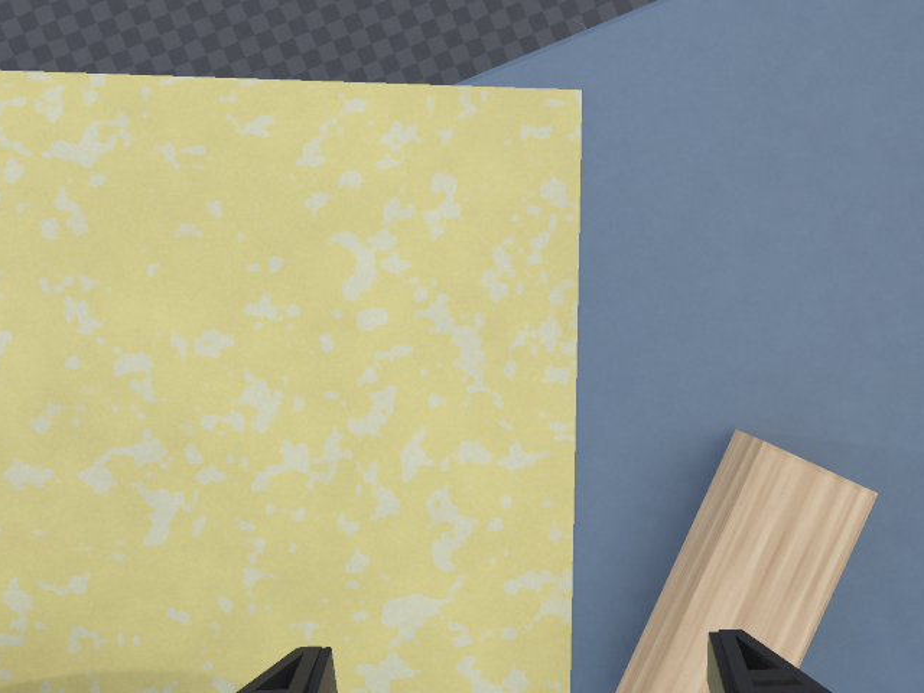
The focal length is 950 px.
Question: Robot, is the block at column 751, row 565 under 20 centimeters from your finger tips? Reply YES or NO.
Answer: YES.

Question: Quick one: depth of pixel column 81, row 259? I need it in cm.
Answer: 27.3

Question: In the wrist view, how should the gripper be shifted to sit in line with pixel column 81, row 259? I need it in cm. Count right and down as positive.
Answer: (-12.8, -2.6)

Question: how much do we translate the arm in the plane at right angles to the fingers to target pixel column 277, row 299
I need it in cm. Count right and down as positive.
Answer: (-7.2, -1.4)

